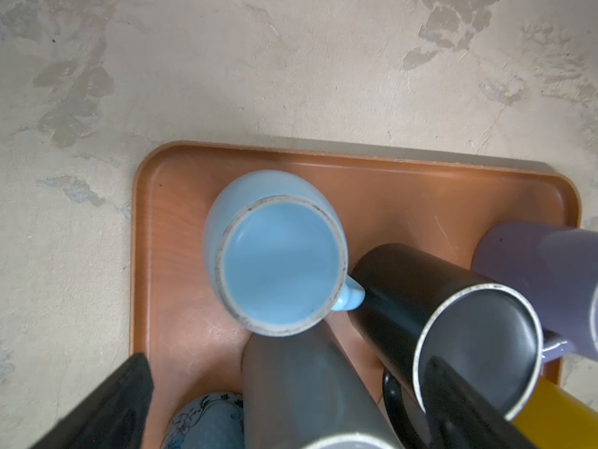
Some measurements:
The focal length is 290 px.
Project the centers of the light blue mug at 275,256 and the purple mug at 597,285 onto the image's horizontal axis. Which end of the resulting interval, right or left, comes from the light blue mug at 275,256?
Left
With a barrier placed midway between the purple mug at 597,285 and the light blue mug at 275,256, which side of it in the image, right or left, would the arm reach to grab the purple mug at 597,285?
Right
